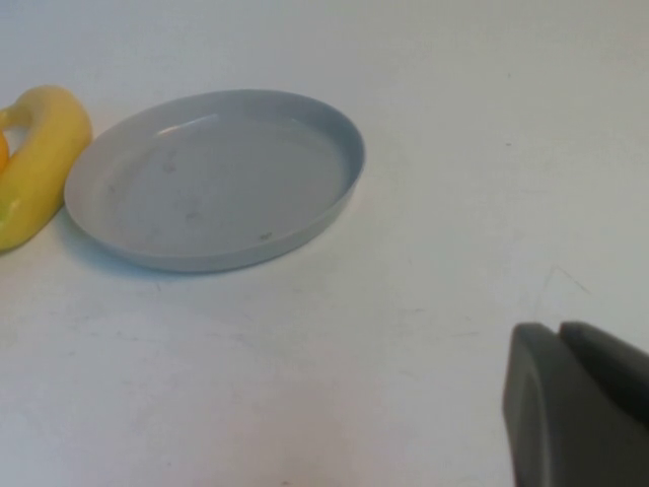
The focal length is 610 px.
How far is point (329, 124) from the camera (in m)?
0.438
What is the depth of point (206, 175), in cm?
42.0
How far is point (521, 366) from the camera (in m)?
0.102
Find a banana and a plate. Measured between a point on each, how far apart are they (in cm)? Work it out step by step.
Banana: pixel (48, 111), depth ≈ 43.9 cm
Plate: pixel (221, 180), depth ≈ 41.5 cm
Gap across the image ≈ 13.6 cm
Depth gap = 43.9 − 41.5 = 2.4 cm
Distance = √(gap across the image² + depth gap²) = √(13.6² + 2.4²) = 13.8 cm
